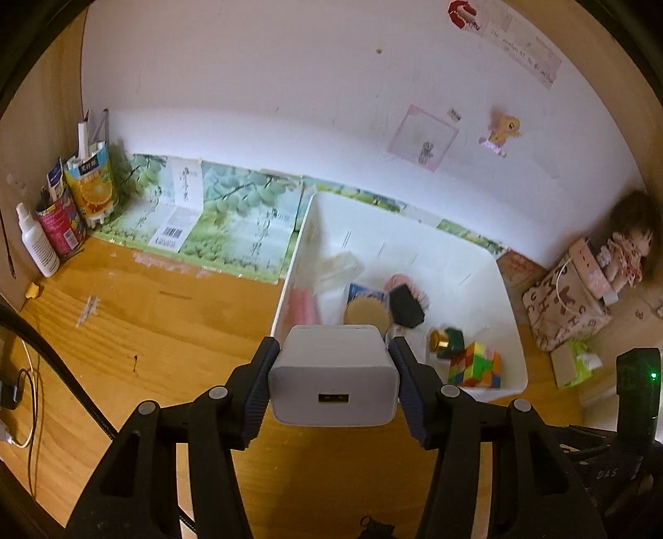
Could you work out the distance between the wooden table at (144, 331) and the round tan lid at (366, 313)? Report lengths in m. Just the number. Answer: 0.267
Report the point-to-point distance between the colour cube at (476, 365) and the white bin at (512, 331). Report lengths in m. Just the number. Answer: 0.080
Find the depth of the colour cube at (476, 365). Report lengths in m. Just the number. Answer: 0.270
